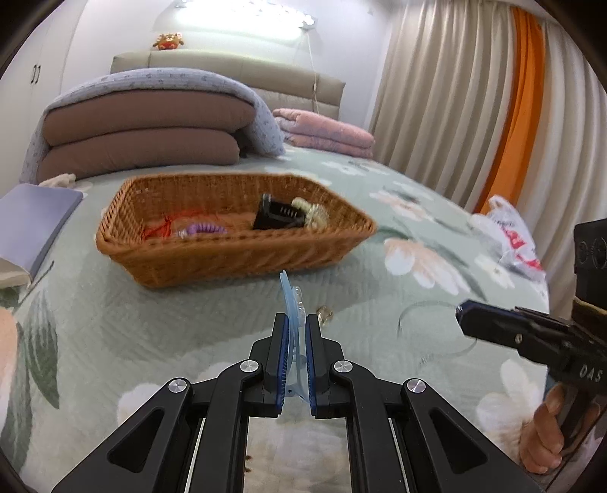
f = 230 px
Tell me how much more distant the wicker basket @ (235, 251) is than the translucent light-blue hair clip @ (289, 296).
About 0.042m
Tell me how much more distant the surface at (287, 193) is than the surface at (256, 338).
About 0.189m
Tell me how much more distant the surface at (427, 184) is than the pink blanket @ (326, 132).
About 0.412m
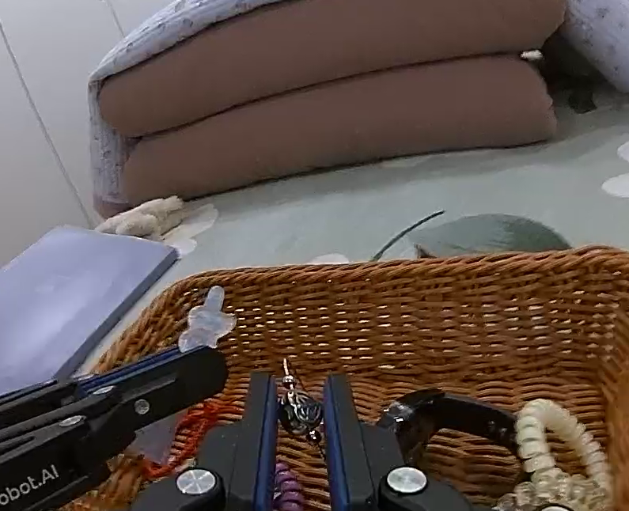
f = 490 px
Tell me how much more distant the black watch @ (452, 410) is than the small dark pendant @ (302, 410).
About 0.058m
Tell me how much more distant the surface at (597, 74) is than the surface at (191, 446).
About 0.296m
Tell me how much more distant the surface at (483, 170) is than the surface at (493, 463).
About 0.289m
